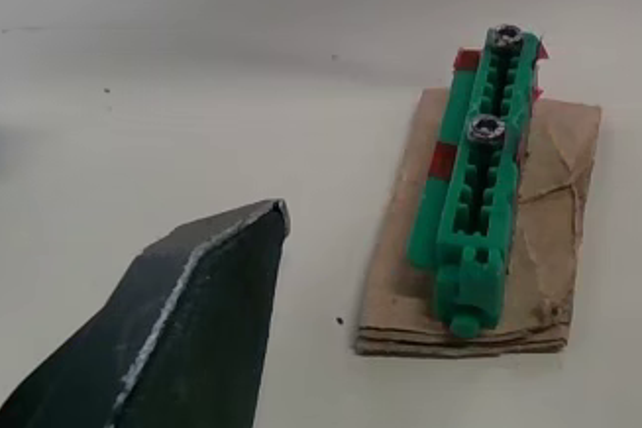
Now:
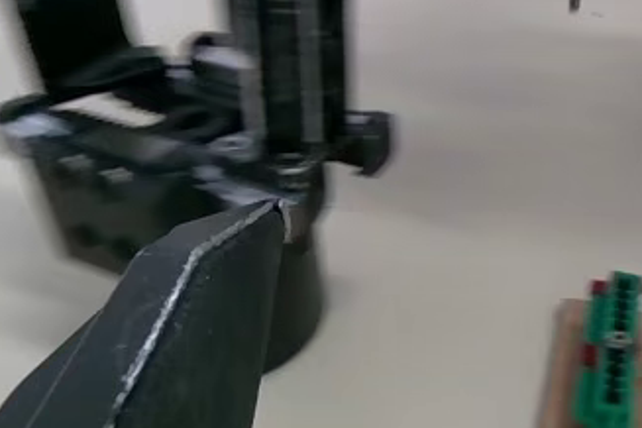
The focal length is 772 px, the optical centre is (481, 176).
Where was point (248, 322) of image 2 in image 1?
on the gripper
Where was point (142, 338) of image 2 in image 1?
on the gripper
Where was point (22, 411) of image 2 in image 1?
on the gripper
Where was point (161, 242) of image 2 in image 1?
on the gripper
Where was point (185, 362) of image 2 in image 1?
on the gripper
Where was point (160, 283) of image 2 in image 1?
on the gripper
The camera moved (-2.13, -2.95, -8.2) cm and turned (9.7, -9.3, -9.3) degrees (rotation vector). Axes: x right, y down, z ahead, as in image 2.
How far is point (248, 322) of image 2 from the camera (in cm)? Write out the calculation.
In image 1: it moves with the camera, so can't triangulate
Depth ≈ 8.6 cm
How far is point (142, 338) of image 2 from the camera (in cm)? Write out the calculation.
In image 1: it moves with the camera, so can't triangulate
Depth ≈ 6.5 cm
